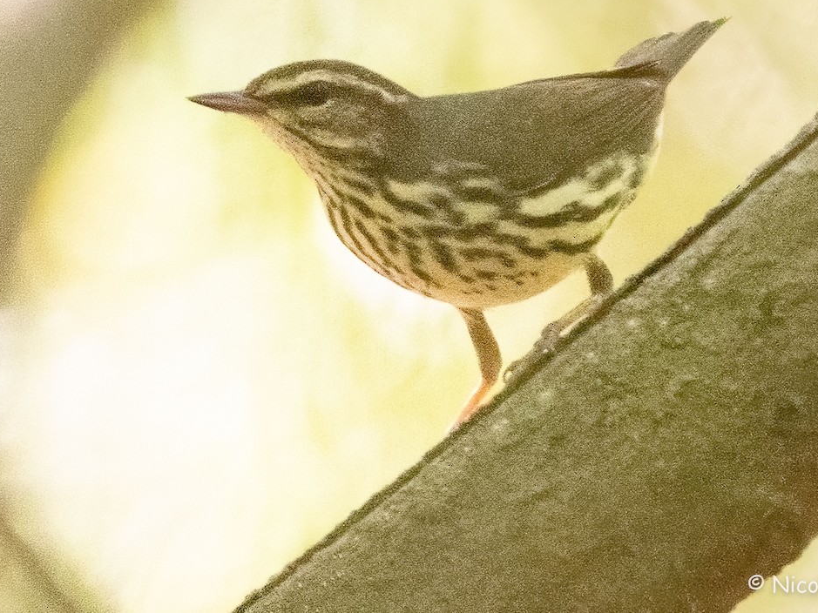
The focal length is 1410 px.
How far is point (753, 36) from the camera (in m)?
0.42
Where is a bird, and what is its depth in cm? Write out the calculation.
Pixel: (473, 173)
Opposite edges: (189, 97), (640, 181)
Apparent span = √((640 − 189)² + (181 − 97)²) = 459 px
Actual span ≈ 11.3 cm
Distance = focal length × actual span ÷ apparent span = 1410 × 11.3 ÷ 459 = 34.7 cm
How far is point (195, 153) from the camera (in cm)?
41.9
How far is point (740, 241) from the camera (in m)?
0.28
